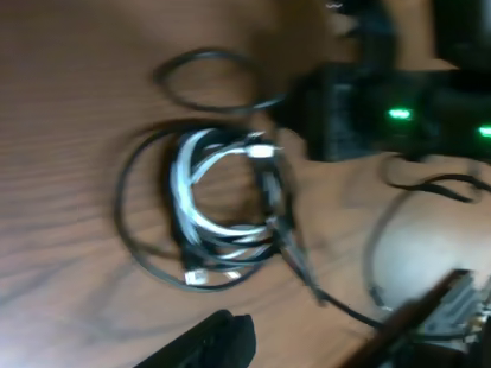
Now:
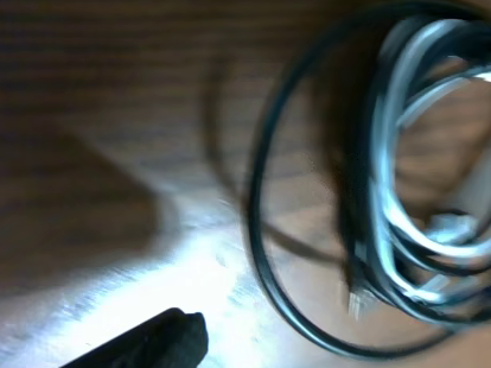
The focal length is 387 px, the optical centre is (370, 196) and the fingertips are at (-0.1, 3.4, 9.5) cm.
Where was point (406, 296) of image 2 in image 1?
[215, 262]
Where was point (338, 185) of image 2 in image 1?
[167, 213]
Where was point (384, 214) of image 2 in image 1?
[191, 219]
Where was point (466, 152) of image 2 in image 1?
[243, 192]
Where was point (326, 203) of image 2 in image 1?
[163, 224]
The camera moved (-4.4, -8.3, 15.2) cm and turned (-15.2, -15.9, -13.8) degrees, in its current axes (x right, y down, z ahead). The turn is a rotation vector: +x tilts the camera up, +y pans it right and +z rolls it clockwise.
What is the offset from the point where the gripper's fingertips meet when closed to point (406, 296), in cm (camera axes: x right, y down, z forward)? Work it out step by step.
Same point in image 1: (215, 262)
Lens distortion: small
With the camera's turn undone = (215, 262) rotated by (15.2, 15.9, 13.8) degrees = (331, 134)
Parallax in y = 134 - 296 = -162 px
Pixels from centre = 134 - 196 = -62 px
Depth = (focal length * move down - pixels from centre * move ahead) / parallax = (387 * (-8.3) - (-62) * 15.2) / (-162) = (-3212.1 - (-942.4)) / (-162) = -2269.7 / (-162) = 14.0 cm
Right of the camera = (x - centre x) * depth / focal length = (406 - 370) * 14.0 / 387 = 1.3 cm
Down from the camera = (y - centre y) * depth / focal length = (296 - 196) * 14.0 / 387 = 3.6 cm
From the fingertips = (right, down, depth) - fingertips = (1.3, 3.6, 14.0) - (-0.1, 3.4, 9.5) = (1.4, 0.2, 4.5) cm
Is that point where the fingertips would close? no
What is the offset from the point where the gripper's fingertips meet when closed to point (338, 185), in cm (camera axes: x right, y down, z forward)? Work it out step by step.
Same point in image 1: (167, 213)
Lens distortion: small
With the camera's turn undone = (167, 213) rotated by (15.2, 15.9, 13.8) degrees = (298, 78)
Parallax in y = 78 - 185 = -107 px
Pixels from centre = 78 - 196 = -118 px
Depth = (focal length * move down - pixels from centre * move ahead) / parallax = (387 * (-8.3) - (-118) * 15.2) / (-107) = (-3212.1 - (-1793.6)) / (-107) = -1418.5 / (-107) = 13.3 cm
Right of the camera = (x - centre x) * depth / focal length = (338 - 370) * 13.3 / 387 = -1.1 cm
Down from the camera = (y - centre y) * depth / focal length = (185 - 196) * 13.3 / 387 = -0.4 cm
From the fingertips = (right, down, depth) - fingertips = (-1.1, -0.4, 13.3) - (-0.1, 3.4, 9.5) = (-1.0, -3.8, 3.8) cm
Is that point where the fingertips would close? no
